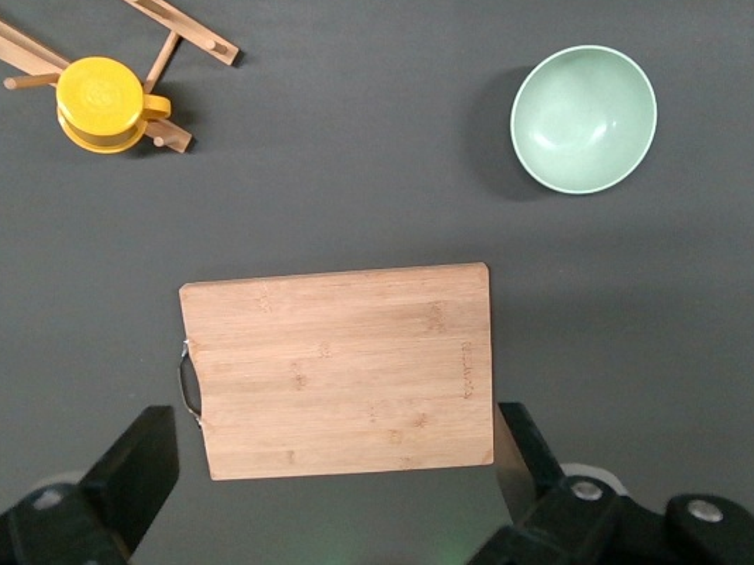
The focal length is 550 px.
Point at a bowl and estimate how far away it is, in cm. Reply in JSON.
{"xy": [585, 106], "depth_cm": 54.0}
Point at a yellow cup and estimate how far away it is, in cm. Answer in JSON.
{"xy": [106, 110], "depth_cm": 45.4}
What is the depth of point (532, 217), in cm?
57.6
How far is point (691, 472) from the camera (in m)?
0.64
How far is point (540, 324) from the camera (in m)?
0.60
